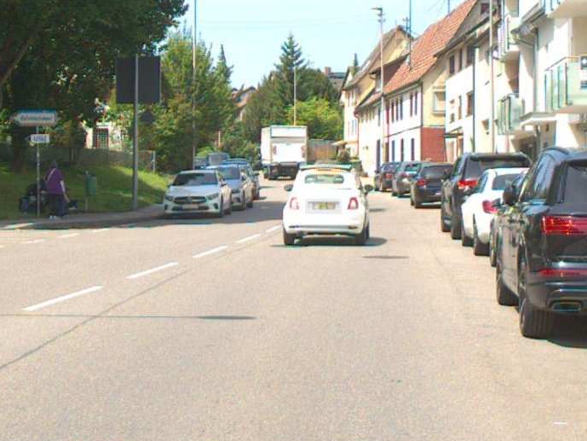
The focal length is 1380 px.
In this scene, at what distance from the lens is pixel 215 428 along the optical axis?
8081mm

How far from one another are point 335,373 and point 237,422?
2011mm

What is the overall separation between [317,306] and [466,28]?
62.1 m

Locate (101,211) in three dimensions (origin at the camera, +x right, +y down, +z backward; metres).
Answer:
(-5.95, -0.27, -42.43)

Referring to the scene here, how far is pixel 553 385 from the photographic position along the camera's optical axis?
387 inches

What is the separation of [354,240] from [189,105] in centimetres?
4573

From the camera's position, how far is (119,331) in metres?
12.6

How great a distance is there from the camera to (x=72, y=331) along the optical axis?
12688 mm

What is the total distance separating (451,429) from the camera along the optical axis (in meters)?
8.25

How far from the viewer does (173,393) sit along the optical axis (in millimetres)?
9315

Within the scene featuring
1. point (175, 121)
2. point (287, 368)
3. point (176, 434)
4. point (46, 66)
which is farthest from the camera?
point (175, 121)

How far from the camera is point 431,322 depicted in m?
13.7

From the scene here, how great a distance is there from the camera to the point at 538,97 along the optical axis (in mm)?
47057

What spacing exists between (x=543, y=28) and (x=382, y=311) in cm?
3312

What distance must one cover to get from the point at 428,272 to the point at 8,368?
1048 cm

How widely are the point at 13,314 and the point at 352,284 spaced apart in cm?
538

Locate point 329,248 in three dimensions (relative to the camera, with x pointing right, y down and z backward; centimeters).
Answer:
(65, 49, -2557)

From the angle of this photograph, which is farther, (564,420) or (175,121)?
(175,121)

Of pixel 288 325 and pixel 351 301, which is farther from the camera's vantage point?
pixel 351 301

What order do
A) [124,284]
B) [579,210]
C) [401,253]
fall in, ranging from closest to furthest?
[579,210], [124,284], [401,253]

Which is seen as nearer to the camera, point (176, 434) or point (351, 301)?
point (176, 434)

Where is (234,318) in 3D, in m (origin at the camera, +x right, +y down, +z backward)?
(-0.60, 0.94, -13.96)

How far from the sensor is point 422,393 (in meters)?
9.60
